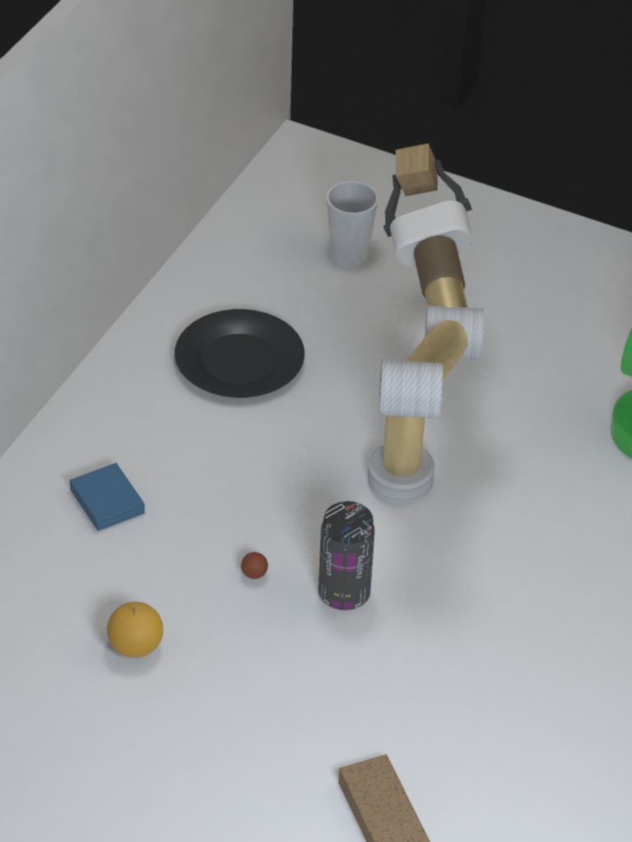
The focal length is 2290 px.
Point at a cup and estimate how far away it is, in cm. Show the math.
Position in the image: (350, 223)
Endpoints: (352, 181), (352, 270)
Apparent size = 270 − 181 = 89 px
Real size ≈ 12.6 cm
Distance = focal length × real size ÷ apparent size = 2290 × 12.6 ÷ 89 = 324.2 cm
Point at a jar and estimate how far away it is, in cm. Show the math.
Position in the image: (346, 555)
Endpoints: (320, 553), (372, 557)
Apparent size = √((372 − 320)² + (557 − 553)²) = 52 px
Real size ≈ 6.3 cm
Distance = focal length × real size ÷ apparent size = 2290 × 6.3 ÷ 52 = 277.4 cm
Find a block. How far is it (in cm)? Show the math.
Position in the image: (416, 170)
Endpoints: (412, 147), (420, 192)
Apparent size = √((420 − 412)² + (192 − 147)²) = 46 px
Real size ≈ 6.0 cm
Distance = focal length × real size ÷ apparent size = 2290 × 6.0 ÷ 46 = 298.7 cm
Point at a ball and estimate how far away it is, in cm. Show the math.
Position in the image: (254, 565)
Endpoints: (241, 565), (267, 565)
Apparent size = 267 − 241 = 26 px
Real size ≈ 3.2 cm
Distance = focal length × real size ÷ apparent size = 2290 × 3.2 ÷ 26 = 281.8 cm
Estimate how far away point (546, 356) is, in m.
3.105
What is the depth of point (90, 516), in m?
2.858
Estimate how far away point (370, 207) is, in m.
3.187
